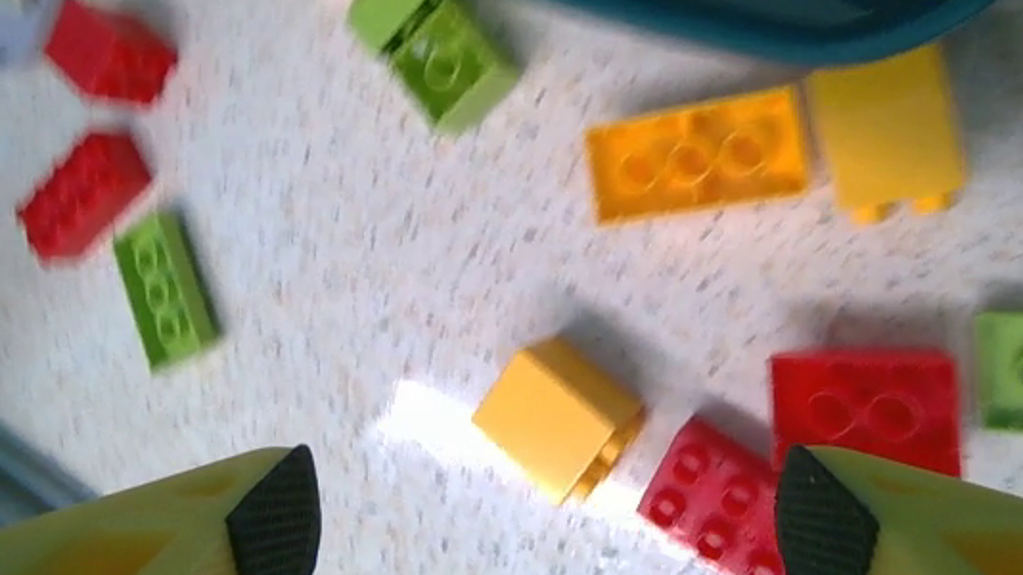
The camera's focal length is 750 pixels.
In the picture, is the yellow cube near [558, 416] further left or further right than the red brick near [715, 499]?
Options: left | right

left

Is the yellow cube near [558, 416] too wide to grasp if the fingers open to 7.5 centimetres?
Options: Yes | No

No

